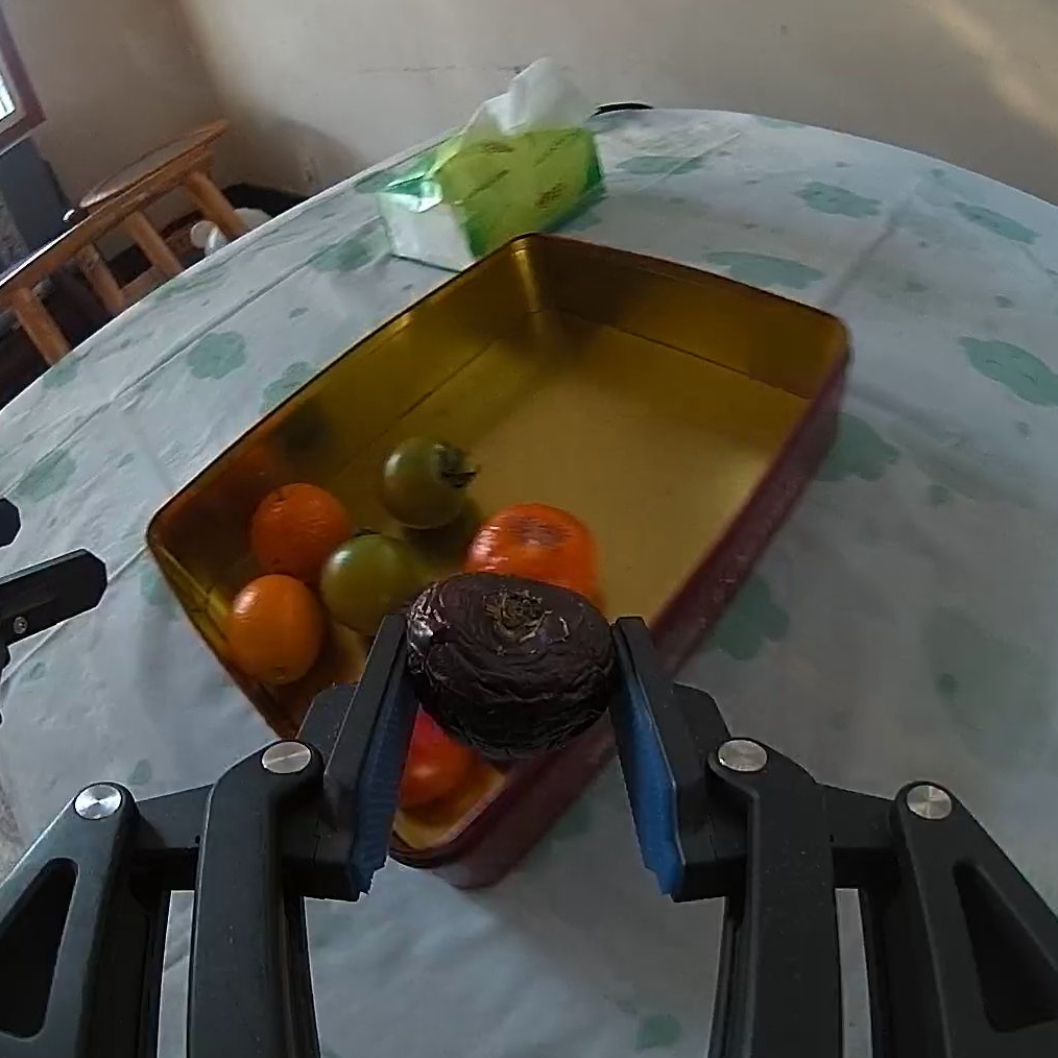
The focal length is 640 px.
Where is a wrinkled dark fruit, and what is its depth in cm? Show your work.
Location: (509, 665)
Edges: (410, 671), (615, 659)
Size in pixels = √((615 − 410)² + (671 − 659)²) = 205 px
Physical size ≈ 3.5 cm
Depth = focal length × physical size ÷ size in pixels = 640 × 3.5 ÷ 205 = 10.9 cm
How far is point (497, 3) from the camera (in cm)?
89.0
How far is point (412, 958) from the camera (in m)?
0.146
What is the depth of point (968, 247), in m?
0.321
